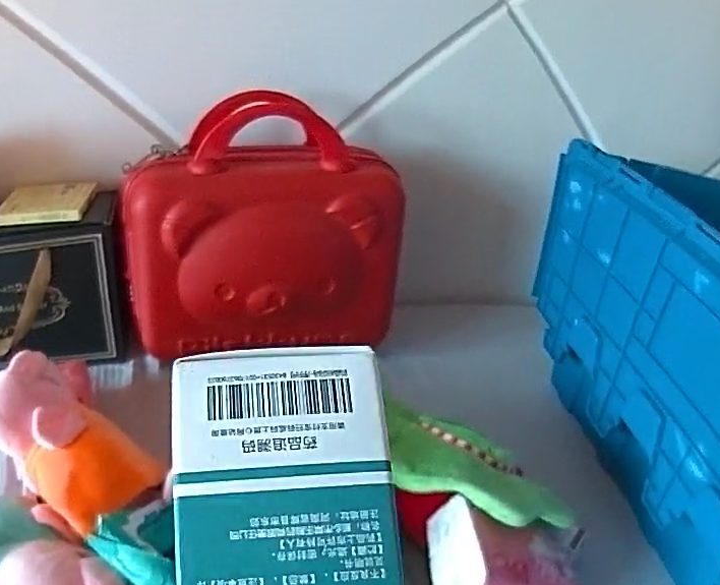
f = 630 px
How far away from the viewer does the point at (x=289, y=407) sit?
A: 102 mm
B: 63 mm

A

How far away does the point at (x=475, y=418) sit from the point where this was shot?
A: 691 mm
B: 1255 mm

A

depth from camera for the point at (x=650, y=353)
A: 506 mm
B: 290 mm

A

